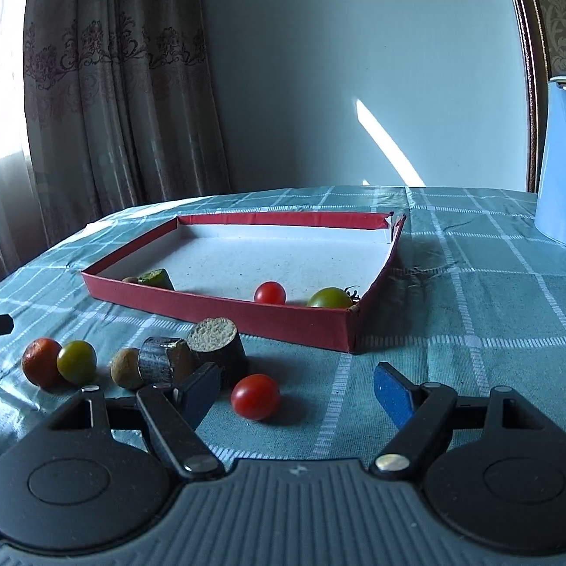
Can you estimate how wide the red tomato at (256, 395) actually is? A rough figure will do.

0.03 meters

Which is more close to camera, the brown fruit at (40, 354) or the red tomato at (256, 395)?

the red tomato

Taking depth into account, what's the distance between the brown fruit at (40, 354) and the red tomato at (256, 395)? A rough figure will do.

0.19 meters

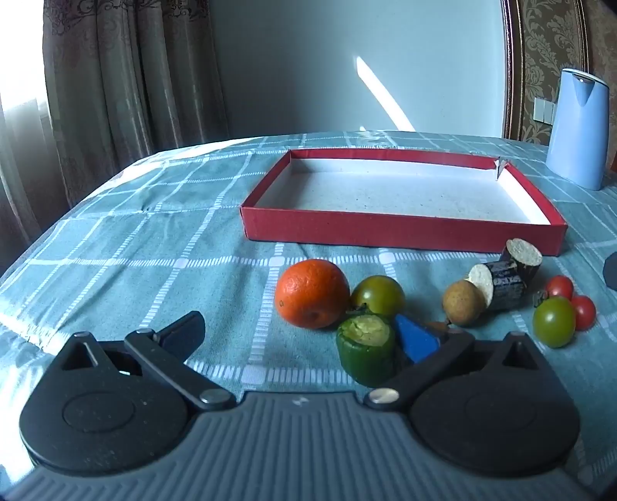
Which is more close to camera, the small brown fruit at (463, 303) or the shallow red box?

the small brown fruit

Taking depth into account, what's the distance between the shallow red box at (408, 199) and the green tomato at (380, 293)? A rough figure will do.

0.19 meters

